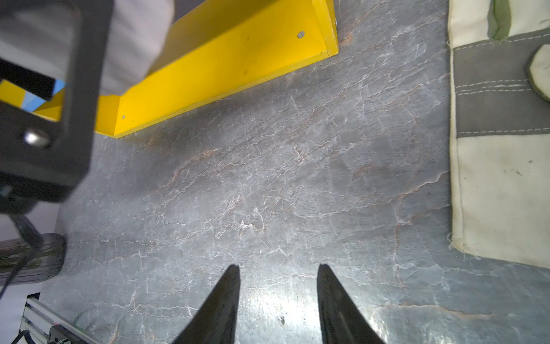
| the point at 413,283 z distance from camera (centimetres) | 16 |
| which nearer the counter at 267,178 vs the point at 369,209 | point at 369,209 |
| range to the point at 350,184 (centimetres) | 20 |
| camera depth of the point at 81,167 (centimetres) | 8 |
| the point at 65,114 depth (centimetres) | 8 |
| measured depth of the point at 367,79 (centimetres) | 21 |
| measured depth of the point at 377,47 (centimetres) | 21 |
